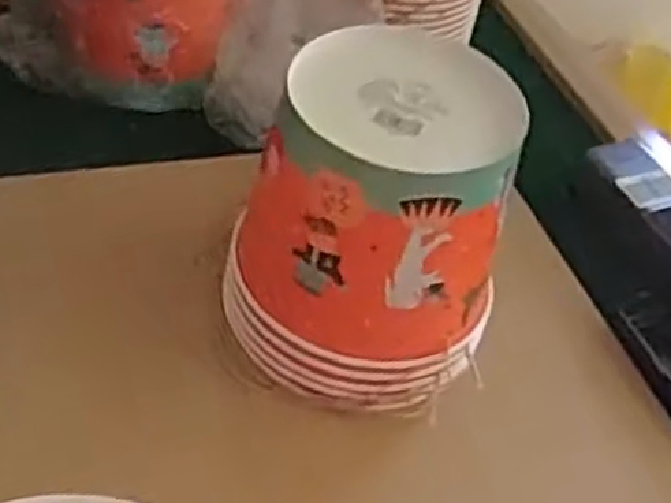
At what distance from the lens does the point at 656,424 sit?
633 millimetres

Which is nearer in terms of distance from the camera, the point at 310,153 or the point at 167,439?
the point at 310,153

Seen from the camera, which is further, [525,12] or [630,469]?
[525,12]

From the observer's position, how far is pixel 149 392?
59.8cm

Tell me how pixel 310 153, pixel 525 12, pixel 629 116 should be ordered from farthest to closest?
1. pixel 525 12
2. pixel 629 116
3. pixel 310 153

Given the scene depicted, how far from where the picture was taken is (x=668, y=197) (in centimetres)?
73.1

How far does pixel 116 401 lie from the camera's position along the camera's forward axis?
595 mm

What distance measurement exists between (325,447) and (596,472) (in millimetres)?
159

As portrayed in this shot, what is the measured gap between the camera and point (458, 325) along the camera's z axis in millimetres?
581

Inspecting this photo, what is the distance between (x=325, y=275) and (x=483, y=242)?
87 mm

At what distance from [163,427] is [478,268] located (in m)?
0.209

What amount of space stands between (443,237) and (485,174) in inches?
1.53

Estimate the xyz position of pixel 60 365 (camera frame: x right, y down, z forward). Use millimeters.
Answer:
(-171, 71, 599)

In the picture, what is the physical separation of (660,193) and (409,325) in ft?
0.905

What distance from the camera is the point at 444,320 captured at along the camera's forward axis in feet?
1.857

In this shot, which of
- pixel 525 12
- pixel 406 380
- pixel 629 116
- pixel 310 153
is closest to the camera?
pixel 310 153

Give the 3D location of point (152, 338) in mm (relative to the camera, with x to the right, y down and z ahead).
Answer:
(-115, 55, 613)

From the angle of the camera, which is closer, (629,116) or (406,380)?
(406,380)

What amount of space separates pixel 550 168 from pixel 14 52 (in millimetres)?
430

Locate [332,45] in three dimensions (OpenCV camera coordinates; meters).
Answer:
(-0.002, -0.115, 0.551)

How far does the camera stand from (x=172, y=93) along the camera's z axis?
76.8 cm

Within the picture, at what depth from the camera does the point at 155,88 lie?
2.492ft

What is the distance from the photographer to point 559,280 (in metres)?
0.705
